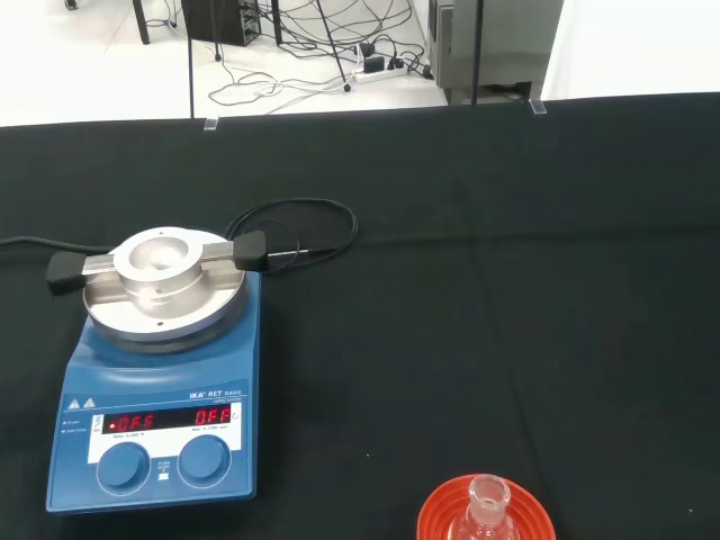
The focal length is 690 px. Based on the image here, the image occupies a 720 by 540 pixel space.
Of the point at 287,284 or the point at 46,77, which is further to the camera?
the point at 46,77

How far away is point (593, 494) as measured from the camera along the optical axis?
0.55 meters

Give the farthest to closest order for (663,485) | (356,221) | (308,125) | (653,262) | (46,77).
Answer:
(46,77)
(308,125)
(356,221)
(653,262)
(663,485)

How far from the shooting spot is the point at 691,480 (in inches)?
22.08

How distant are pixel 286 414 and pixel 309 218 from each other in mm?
300

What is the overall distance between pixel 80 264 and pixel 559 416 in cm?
44.4

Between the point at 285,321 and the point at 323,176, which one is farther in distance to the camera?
the point at 323,176

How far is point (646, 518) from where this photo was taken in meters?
0.54

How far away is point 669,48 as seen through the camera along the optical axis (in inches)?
71.83

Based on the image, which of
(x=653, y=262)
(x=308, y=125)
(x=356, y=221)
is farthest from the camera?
(x=308, y=125)

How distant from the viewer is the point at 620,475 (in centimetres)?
56.5

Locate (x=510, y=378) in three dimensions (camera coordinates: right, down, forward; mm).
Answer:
(138, 101, 646)

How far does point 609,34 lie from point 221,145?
1552mm

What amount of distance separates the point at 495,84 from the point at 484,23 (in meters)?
0.30

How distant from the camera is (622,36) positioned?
2.02 m

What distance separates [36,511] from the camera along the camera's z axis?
0.55m

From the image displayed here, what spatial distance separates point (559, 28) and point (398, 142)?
1674 mm

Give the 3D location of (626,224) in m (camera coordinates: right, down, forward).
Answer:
(0.314, -0.056, 0.827)

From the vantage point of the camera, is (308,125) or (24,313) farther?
(308,125)

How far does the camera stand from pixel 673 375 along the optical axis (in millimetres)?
646

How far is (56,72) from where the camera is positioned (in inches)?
120.87

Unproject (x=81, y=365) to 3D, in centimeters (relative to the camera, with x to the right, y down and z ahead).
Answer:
(-23.6, 7.9, 58.1)

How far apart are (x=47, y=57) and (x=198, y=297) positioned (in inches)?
121.24
